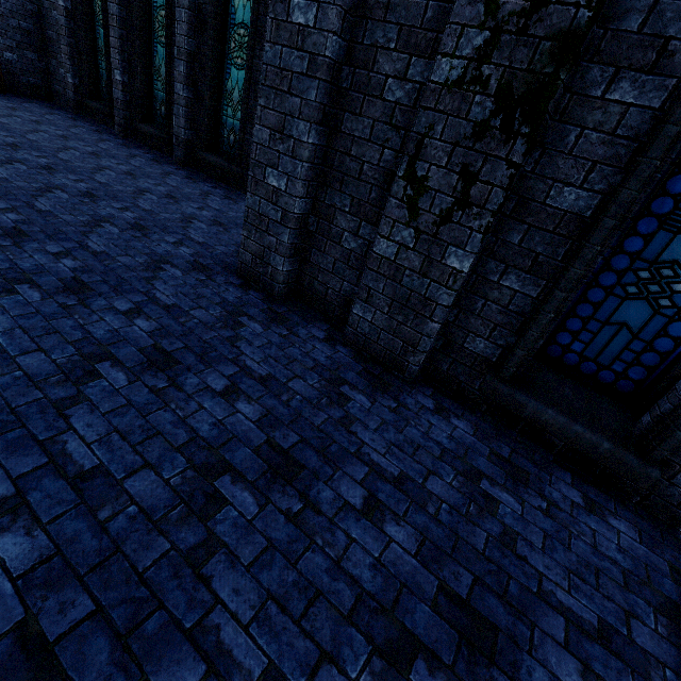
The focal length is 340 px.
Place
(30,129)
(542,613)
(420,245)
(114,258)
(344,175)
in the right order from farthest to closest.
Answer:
(30,129) > (114,258) > (344,175) > (420,245) > (542,613)

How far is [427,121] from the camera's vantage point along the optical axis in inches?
115

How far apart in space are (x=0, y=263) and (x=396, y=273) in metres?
4.16

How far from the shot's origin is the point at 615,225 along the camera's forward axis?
2.49 meters

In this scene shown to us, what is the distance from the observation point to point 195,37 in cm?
827

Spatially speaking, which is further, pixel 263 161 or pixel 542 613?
pixel 263 161

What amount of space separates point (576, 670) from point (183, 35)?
480 inches

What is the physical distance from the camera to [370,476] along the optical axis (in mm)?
2643

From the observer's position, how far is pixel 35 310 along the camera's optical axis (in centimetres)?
315

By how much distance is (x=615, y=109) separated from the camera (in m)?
2.48

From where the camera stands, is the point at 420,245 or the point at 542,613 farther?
the point at 420,245

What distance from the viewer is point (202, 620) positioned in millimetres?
1663

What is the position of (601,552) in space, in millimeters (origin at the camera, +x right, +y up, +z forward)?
(2027, -1647, 2643)

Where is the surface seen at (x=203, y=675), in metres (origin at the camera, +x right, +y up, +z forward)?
(-0.61, -1.49, 1.51)

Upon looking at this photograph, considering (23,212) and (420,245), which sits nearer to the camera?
(420,245)

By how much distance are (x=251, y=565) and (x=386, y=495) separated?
3.46 ft

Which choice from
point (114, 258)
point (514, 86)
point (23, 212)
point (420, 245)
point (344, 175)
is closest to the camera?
point (514, 86)

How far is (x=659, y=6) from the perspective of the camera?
2227 millimetres

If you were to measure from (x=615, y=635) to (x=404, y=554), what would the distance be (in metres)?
1.40

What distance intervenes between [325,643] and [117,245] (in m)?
5.03

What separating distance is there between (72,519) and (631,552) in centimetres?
395

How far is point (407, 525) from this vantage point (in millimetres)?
2383

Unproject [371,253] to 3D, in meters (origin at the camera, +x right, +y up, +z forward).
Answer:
(0.33, 0.92, 3.62)
